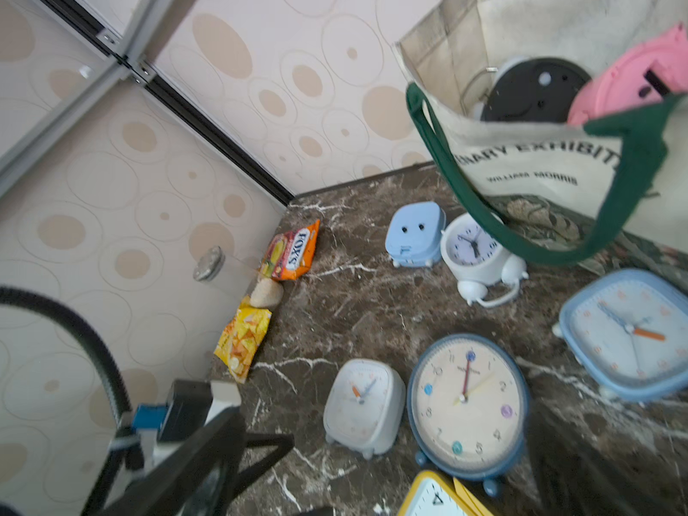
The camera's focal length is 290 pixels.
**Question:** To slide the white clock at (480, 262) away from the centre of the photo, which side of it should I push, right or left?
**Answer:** left

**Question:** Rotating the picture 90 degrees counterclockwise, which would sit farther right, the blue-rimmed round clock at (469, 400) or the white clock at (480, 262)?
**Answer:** the blue-rimmed round clock

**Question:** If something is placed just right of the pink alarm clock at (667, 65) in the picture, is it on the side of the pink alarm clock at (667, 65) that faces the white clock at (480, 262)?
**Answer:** no

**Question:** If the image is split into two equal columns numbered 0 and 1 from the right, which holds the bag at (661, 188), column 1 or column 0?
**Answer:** column 0

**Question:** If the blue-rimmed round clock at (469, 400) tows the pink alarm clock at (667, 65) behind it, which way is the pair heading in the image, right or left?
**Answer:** left

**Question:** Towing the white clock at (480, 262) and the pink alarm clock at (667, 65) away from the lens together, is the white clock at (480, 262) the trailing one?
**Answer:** no

